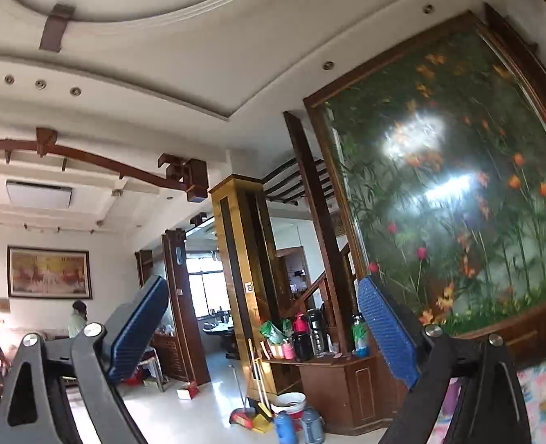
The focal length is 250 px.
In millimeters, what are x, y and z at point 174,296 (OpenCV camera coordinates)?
(-1470, 1142, 3471)

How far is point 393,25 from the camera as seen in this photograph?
134.7cm

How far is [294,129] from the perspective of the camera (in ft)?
7.394

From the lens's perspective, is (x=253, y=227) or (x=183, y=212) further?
(x=183, y=212)

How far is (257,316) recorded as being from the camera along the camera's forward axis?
7.193 ft

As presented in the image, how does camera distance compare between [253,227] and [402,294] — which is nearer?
[402,294]

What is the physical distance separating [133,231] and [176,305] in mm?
2118

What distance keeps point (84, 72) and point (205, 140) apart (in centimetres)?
143.4

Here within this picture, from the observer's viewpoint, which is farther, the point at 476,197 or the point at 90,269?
the point at 90,269

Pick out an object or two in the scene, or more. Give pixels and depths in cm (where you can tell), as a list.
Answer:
- flower mural [466,218]: 128.0 cm
- wooden cabinet [343,390]: 148.9 cm
- framed painting [48,278]
- basin [288,402]: 177.7 cm

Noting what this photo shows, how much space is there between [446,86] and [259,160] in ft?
7.692

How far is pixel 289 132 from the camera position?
2.236 m

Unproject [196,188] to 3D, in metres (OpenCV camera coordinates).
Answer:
(-0.737, -0.317, 2.337)

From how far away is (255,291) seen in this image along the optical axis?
2.267 m

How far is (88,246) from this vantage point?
3963 millimetres

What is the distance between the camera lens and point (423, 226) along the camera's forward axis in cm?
148.2

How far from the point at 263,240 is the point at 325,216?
0.770 metres

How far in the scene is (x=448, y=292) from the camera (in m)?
1.321
